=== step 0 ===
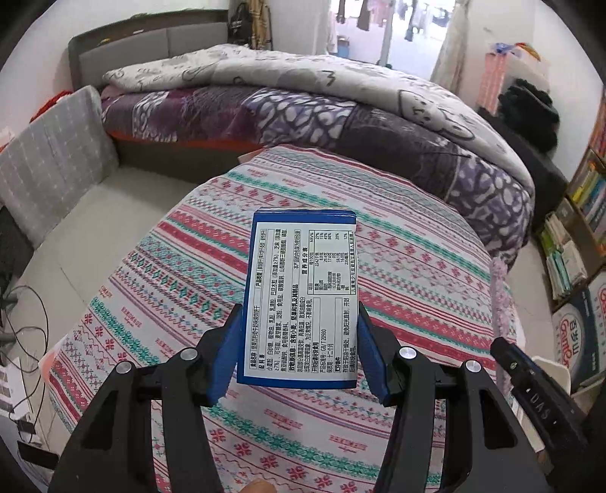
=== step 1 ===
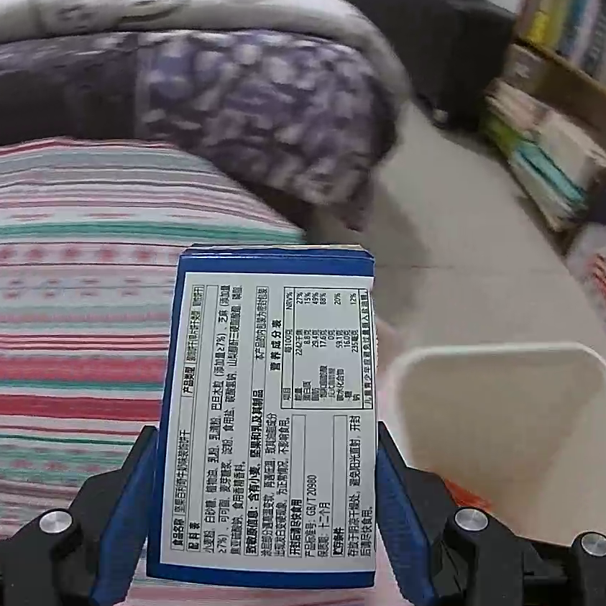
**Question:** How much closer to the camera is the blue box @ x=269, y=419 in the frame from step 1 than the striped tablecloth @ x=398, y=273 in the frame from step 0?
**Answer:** 7.3 in.

